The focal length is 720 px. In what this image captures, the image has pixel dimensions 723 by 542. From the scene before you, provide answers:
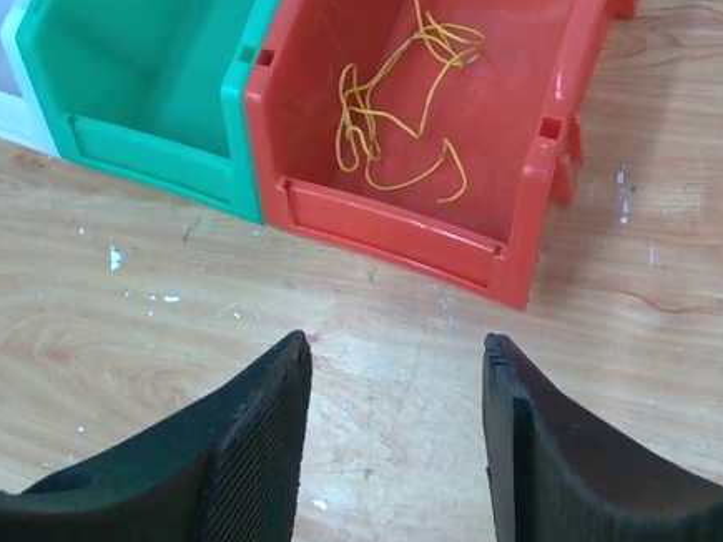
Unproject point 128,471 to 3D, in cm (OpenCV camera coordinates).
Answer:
(-2.5, 2.2, 8.0)

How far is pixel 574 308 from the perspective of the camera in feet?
0.960

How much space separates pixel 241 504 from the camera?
9.2 centimetres

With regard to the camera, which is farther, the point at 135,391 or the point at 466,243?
the point at 135,391

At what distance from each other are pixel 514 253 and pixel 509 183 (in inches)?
2.50

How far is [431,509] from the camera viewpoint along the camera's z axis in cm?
29.9

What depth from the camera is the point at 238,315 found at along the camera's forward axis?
0.349 meters

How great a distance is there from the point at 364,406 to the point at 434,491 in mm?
47

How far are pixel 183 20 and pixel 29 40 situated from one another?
0.093 metres

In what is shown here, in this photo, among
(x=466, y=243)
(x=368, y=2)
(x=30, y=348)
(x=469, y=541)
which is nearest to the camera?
(x=466, y=243)

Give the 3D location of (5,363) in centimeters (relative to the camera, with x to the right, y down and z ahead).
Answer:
(-18.5, 4.8, 39.3)

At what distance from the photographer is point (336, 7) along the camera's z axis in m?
0.294

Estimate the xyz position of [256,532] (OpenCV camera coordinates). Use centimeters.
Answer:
(-1.4, 3.6, 10.0)

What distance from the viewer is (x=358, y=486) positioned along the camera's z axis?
0.312 m

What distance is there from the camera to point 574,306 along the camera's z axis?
0.960 ft

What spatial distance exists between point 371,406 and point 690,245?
152mm

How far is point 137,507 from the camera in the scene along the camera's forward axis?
0.209ft

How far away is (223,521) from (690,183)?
10.23 inches

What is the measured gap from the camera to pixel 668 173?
0.289 metres

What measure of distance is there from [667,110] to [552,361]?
0.118 m

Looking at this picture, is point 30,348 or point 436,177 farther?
point 30,348

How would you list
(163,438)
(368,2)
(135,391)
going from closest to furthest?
1. (163,438)
2. (368,2)
3. (135,391)

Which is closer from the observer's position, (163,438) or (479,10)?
(163,438)
